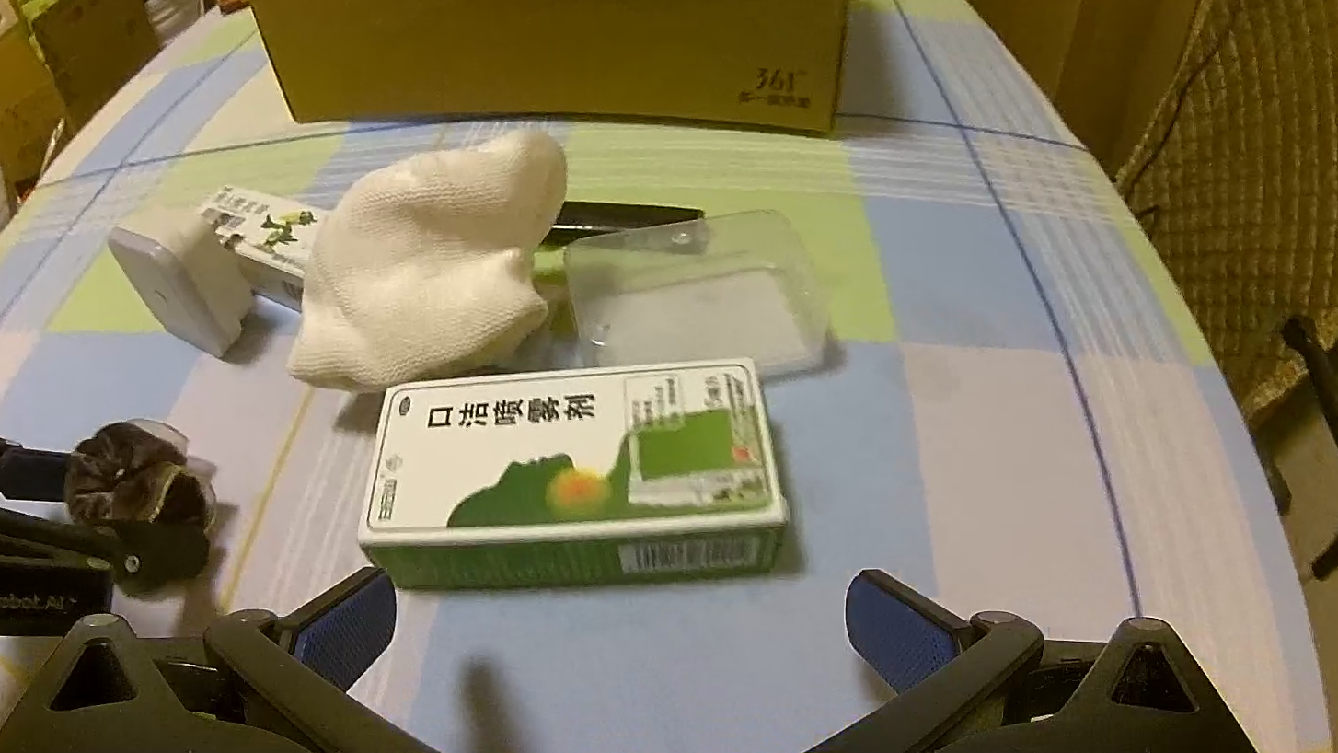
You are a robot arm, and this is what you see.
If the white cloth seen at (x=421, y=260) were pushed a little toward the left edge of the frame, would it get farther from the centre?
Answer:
yes
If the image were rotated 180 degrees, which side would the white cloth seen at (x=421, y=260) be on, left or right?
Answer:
right
